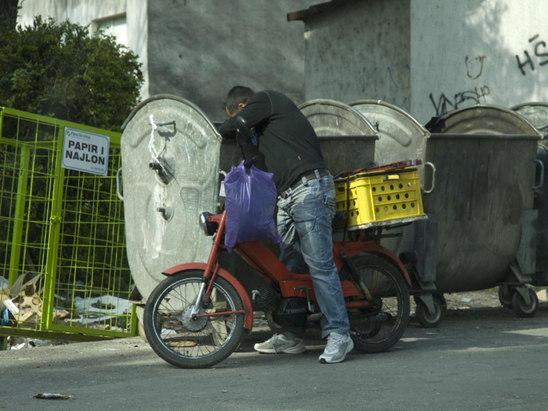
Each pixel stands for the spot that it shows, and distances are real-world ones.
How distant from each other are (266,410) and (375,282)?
10.5 ft

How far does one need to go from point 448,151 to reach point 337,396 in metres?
4.74

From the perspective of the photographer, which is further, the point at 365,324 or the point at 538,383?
the point at 365,324

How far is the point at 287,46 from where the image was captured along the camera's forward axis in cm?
2860

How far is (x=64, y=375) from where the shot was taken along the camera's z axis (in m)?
9.47

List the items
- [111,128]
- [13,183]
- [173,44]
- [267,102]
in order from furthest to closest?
[173,44], [111,128], [13,183], [267,102]

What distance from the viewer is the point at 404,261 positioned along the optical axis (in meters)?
11.7

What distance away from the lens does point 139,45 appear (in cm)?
2591

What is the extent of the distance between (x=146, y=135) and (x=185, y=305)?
5.73 ft

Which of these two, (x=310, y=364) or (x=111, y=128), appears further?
(x=111, y=128)

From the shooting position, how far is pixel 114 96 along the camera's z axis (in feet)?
51.8

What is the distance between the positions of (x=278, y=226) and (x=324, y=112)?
2401 millimetres

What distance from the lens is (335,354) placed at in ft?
32.1

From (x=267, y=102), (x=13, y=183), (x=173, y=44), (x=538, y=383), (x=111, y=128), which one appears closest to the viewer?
(x=538, y=383)

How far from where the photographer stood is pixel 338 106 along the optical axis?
12260mm

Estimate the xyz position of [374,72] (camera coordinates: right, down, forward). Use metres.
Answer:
(1.35, -1.78, 21.57)

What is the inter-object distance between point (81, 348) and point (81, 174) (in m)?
3.88

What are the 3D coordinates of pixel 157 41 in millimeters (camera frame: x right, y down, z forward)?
(-1877, -2637, 25870)

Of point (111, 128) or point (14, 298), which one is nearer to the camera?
point (14, 298)

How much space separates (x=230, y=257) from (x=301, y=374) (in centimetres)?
164

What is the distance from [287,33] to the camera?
1128 inches

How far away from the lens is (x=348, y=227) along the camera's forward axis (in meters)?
10.3

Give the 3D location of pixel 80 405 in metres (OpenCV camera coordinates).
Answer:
(-0.93, 0.97, 7.76)
